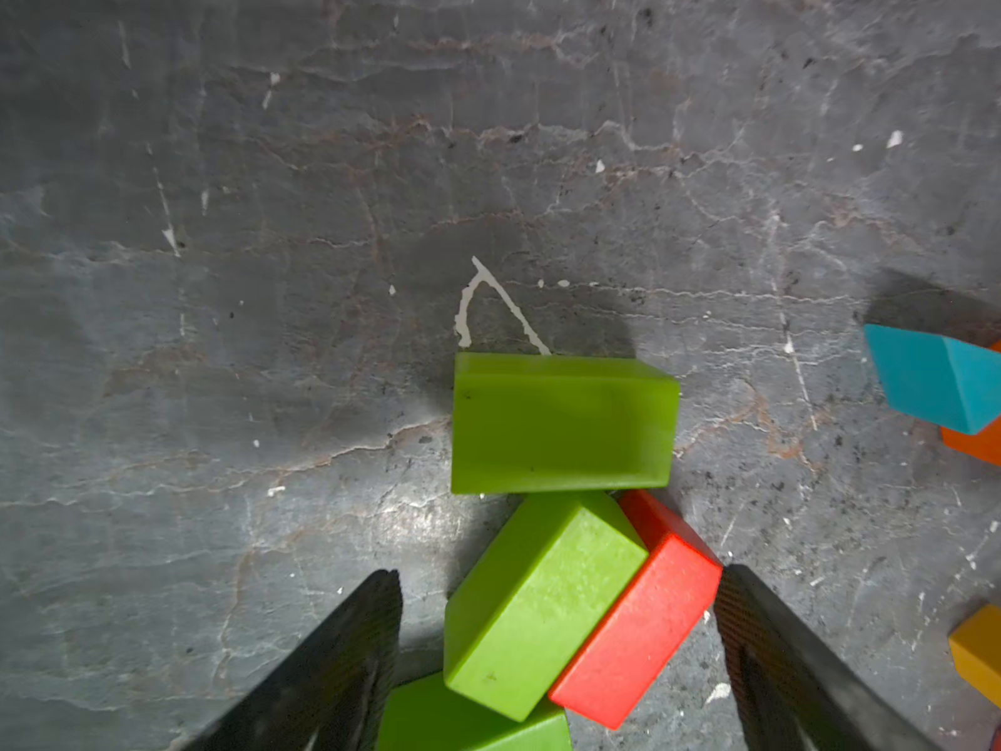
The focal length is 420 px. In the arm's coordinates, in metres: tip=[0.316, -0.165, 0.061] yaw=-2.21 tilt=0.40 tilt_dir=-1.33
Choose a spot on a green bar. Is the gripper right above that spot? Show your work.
Green bar: at (433, 721)
Going straight down, the gripper lands at: (540, 548)
Offset right in the picture ~ -0.032 m
Offset up in the picture ~ -0.059 m
Picture right, in the arm's axes = (cos(yaw), sin(yaw)) = (cos(-2.21), sin(-2.21)) = (-0.597, -0.803)
Picture up, in the arm's axes = (-sin(yaw), cos(yaw)) = (0.803, -0.597)
Move = offset right * picture right + offset up * picture up = -0.032 * (-0.597, -0.803) + (-0.059) * (0.803, -0.597) = (-0.028, 0.061) m
New position = tip + move = (0.316, -0.165) + (-0.028, 0.061) = (0.288, -0.104) m
Distance to move = sqrt((-0.028)**2 + 0.061**2) = 0.067 m
Lined up (within 0.02 m)? 0.067 >= 0.02, so no
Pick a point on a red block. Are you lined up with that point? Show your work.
Red block: at (650, 621)
Going straight down, the gripper lands at: (540, 548)
Offset right in the picture ~ 0.033 m
Offset up in the picture ~ -0.028 m
Picture right, in the arm's axes = (cos(yaw), sin(yaw)) = (cos(-2.21), sin(-2.21)) = (-0.597, -0.803)
Picture up, in the arm's axes = (-sin(yaw), cos(yaw)) = (0.803, -0.597)
Move = offset right * picture right + offset up * picture up = 0.033 * (-0.597, -0.803) + (-0.028) * (0.803, -0.597) = (-0.042, -0.010) m
New position = tip + move = (0.316, -0.165) + (-0.042, -0.010) = (0.274, -0.175) m
Distance to move = sqrt((-0.042)**2 + (-0.010)**2) = 0.043 m
Lined up (within 0.02 m)? 0.043 >= 0.02, so no
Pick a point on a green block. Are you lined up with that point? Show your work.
Green block: at (558, 424)
Going straight down, the gripper lands at: (540, 548)
Offset right in the picture ~ 0.004 m
Offset up in the picture ~ 0.033 m
Picture right, in the arm's axes = (cos(yaw), sin(yaw)) = (cos(-2.21), sin(-2.21)) = (-0.597, -0.803)
Picture up, in the arm's axes = (-sin(yaw), cos(yaw)) = (0.803, -0.597)
Move = offset right * picture right + offset up * picture up = 0.004 * (-0.597, -0.803) + 0.033 * (0.803, -0.597) = (0.024, -0.023) m
New position = tip + move = (0.316, -0.165) + (0.024, -0.023) = (0.340, -0.188) m
Distance to move = sqrt(0.024**2 + (-0.023)**2) = 0.033 m
Lined up (within 0.02 m)? 0.033 >= 0.02, so no
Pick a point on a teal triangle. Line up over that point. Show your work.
Teal triangle: at (955, 384)
Going straight down, the gripper lands at: (540, 548)
Offset right in the picture ~ 0.140 m
Offset up in the picture ~ 0.035 m
Picture right, in the arm's axes = (cos(yaw), sin(yaw)) = (cos(-2.21), sin(-2.21)) = (-0.597, -0.803)
Picture up, in the arm's axes = (-sin(yaw), cos(yaw)) = (0.803, -0.597)
Move = offset right * picture right + offset up * picture up = 0.140 * (-0.597, -0.803) + 0.035 * (0.803, -0.597) = (-0.055, -0.133) m
New position = tip + move = (0.316, -0.165) + (-0.055, -0.133) = (0.261, -0.298) m
Distance to move = sqrt((-0.055)**2 + (-0.133)**2) = 0.144 m
Already lined up (within 0.02 m)? 0.144 >= 0.02, so no
